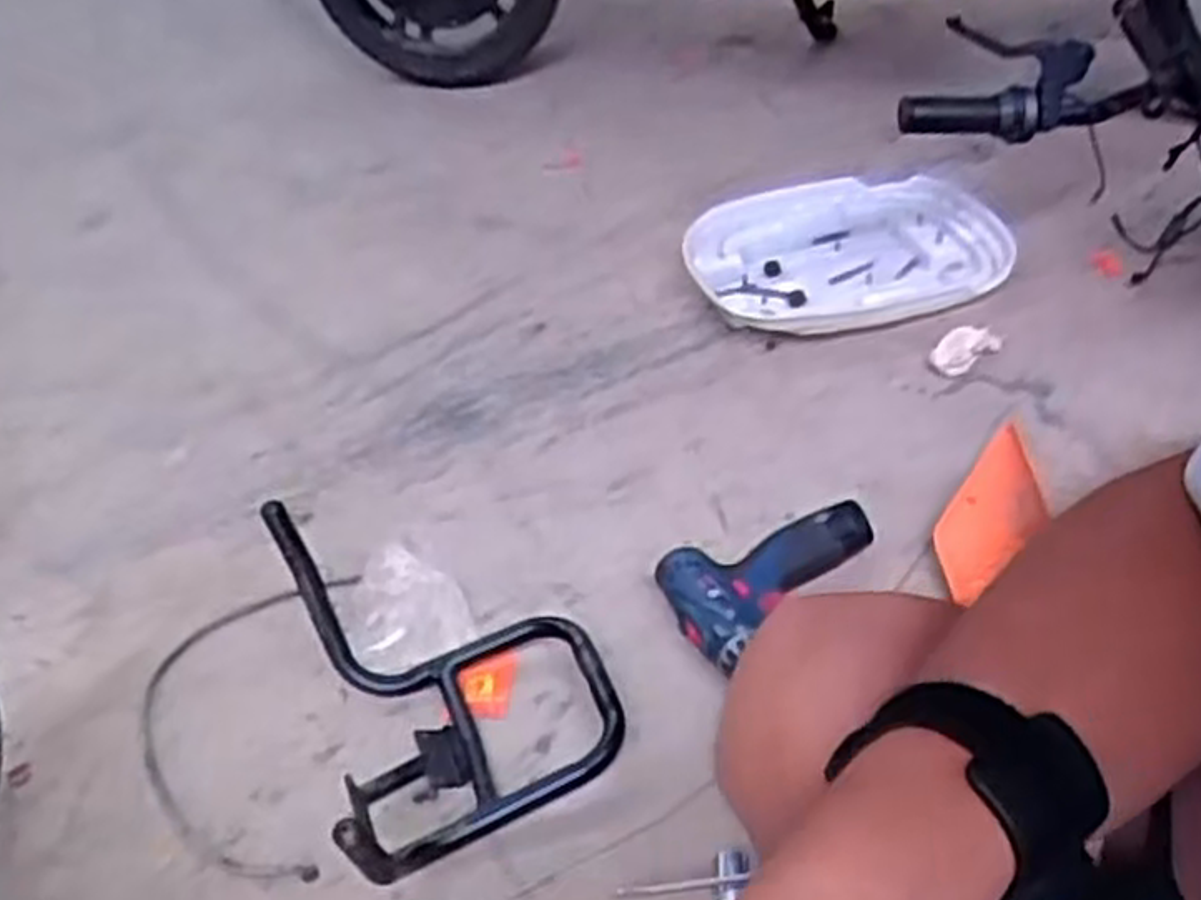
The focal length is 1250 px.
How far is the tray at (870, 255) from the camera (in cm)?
144.4
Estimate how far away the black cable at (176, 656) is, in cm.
98.9
